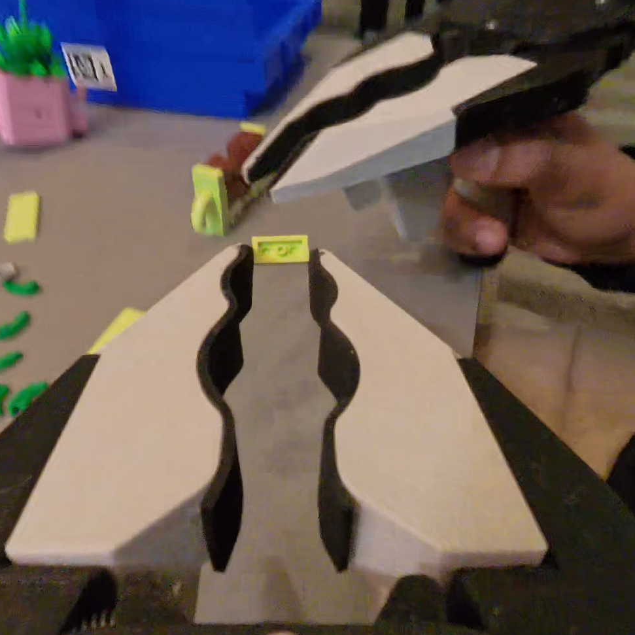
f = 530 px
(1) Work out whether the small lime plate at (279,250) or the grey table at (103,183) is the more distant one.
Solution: The grey table.
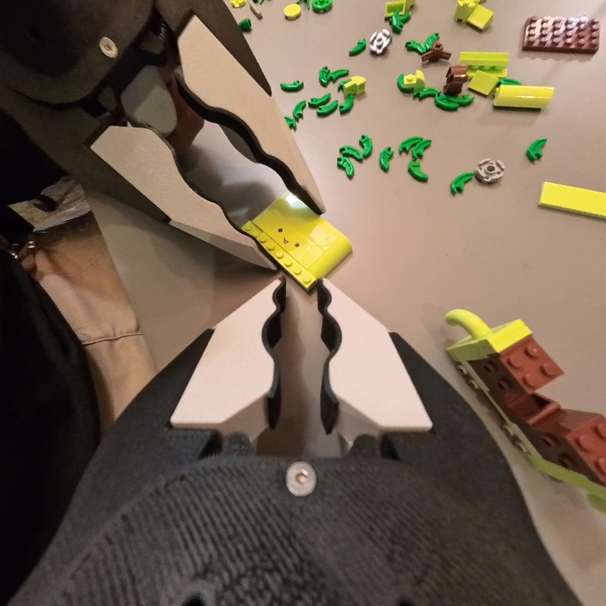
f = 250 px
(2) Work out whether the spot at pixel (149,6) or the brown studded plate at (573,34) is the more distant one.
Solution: The brown studded plate at (573,34).
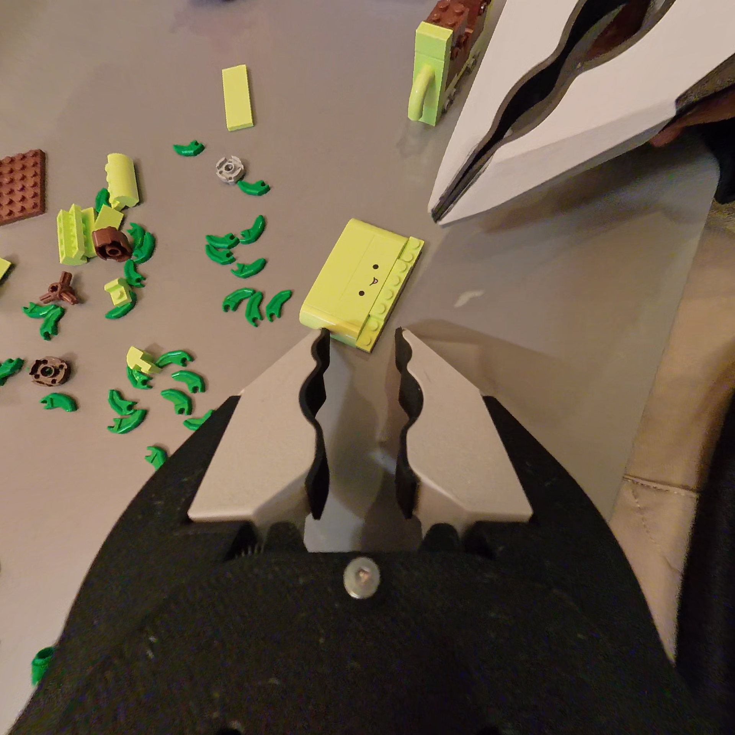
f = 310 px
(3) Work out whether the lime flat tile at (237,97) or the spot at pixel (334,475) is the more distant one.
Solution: The lime flat tile at (237,97).
